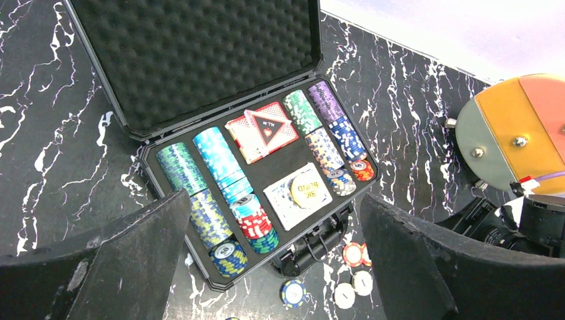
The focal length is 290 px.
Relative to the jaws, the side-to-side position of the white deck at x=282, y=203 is 1.0 centimeters to the right.
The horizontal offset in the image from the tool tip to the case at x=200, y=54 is 10.0 centimeters to the left.
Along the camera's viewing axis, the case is 38.5 centimeters out.
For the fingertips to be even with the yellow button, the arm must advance 14.8 centimeters.
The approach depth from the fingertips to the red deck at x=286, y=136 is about 22.4 centimeters.
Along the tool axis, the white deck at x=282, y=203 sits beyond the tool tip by 13.3 centimeters.
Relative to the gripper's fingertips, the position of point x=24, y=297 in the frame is lower.
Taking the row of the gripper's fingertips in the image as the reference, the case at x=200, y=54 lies above it.
